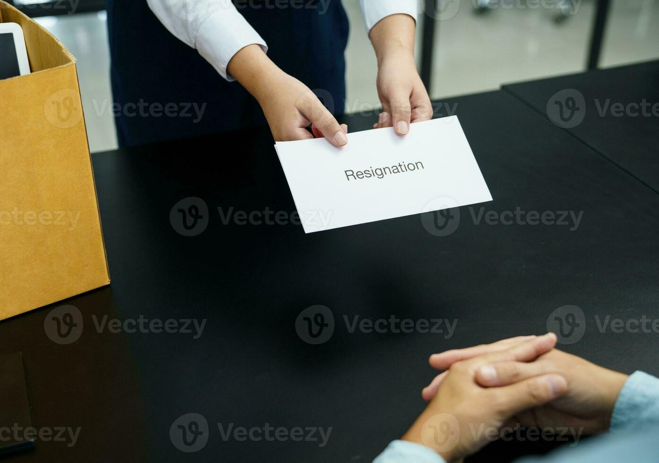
Of the two, the surface at <467, 108> and the surface at <260, 273>, which one is farther back? Use a full sentence. Between the surface at <260, 273> and the surface at <467, 108>, the one that lies farther from the camera is the surface at <467, 108>.
Distance, the white envelope at <381, 175> to the surface at <260, 273>, in meters? Use a full sentence. The estimated distance from the surface at <260, 273> to the white envelope at <381, 175> is 0.180 m.
How far away does the white envelope at <381, 175> sit from the point where this was shot, in meters? Use a full sentence. In camera coordinates, the white envelope at <381, 175> has a depth of 1.087 m.
Give me the depth of the surface at <341, 189>. (Unit: meters) Use a full sentence. The camera's distance to the surface at <341, 189> comes out to 1.073 m.
Compute the norm of the vector from the surface at <217, 269> to the surface at <467, 108>. (Unit: meters) Use a full sentence. The actual distance between the surface at <217, 269> and the surface at <467, 108> is close to 0.552 m.
What's the z-distance of the surface at <217, 269> from the camera, in meters? Use a full sentence. The picture puts the surface at <217, 269> at a depth of 1.109 m.
